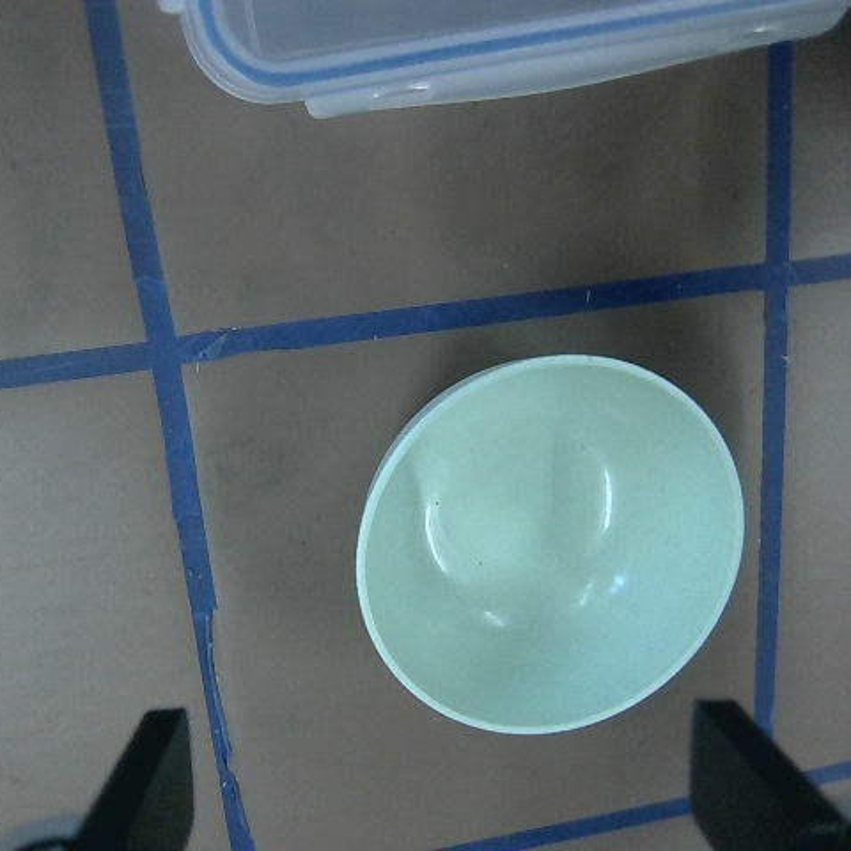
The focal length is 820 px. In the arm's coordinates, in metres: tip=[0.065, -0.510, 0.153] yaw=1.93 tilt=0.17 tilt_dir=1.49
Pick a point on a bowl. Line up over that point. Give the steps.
Bowl: at (554, 527)
Spot straight below the gripper: (358, 542)
Error right in the picture ≈ 0.085 m
Error up in the picture ≈ -0.016 m
Picture right, in the arm's axes = (cos(yaw), sin(yaw)) = (cos(1.93), sin(1.93)) = (-0.352, 0.936)
Picture up, in the arm's axes = (-sin(yaw), cos(yaw)) = (-0.936, -0.352)
Move = error right × picture right + error up × picture up = 0.085 × (-0.352, 0.936) + (-0.016) × (-0.936, -0.352) = (-0.015, 0.085) m
Target = tip + move = (0.065, -0.510) + (-0.015, 0.085) = (0.050, -0.425) m
Length of the move = √((-0.015)² + 0.085²) = 0.086 m
Lined up to begin with (within 0.02 m)? 0.086 ≥ 0.02, so no
